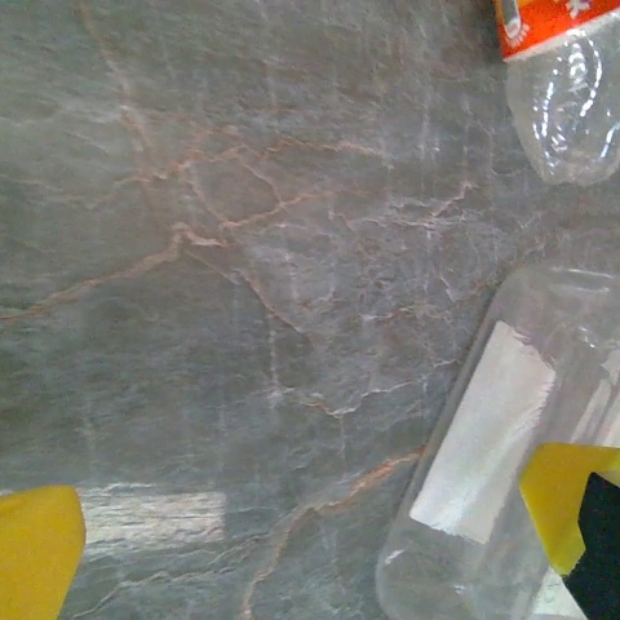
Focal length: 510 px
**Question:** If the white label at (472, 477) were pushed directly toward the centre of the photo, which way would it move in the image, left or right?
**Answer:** left

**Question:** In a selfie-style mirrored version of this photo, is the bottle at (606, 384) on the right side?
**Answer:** no

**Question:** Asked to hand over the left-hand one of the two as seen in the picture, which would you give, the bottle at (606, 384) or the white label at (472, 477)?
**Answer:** the white label

